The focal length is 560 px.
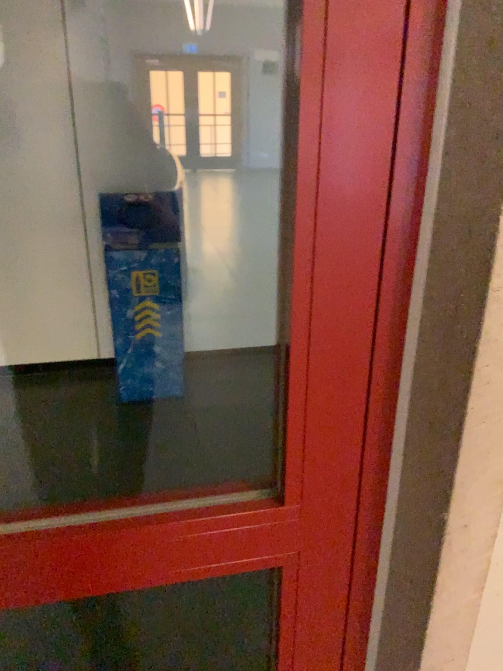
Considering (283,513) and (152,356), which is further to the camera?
(152,356)

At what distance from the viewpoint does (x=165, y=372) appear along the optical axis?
9.66 feet

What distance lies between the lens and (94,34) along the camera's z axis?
2.71 meters

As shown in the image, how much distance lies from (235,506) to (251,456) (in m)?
2.04

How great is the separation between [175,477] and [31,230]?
61.6 inches

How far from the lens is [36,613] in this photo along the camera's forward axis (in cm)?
175

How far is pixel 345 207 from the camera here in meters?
0.54

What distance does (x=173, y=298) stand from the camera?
2.15 m

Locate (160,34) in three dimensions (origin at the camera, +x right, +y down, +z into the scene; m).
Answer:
(-0.45, -1.47, 2.81)

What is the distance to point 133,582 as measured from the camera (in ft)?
2.17

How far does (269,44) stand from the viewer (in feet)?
9.72

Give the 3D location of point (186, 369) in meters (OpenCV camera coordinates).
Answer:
(-0.39, 0.25, 3.40)

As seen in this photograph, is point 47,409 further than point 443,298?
Yes

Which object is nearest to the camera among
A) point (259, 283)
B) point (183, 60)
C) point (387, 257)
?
point (387, 257)

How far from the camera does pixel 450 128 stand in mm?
519

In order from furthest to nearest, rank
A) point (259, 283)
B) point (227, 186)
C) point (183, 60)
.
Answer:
point (259, 283), point (227, 186), point (183, 60)

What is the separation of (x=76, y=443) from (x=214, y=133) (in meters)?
1.77

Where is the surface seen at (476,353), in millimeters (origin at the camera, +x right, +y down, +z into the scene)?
(221, 25, 547)

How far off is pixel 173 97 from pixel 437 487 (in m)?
2.77

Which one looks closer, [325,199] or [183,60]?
[325,199]

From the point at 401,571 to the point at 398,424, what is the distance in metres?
0.20

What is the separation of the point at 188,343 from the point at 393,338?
2.96 meters

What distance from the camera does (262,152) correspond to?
3184 mm
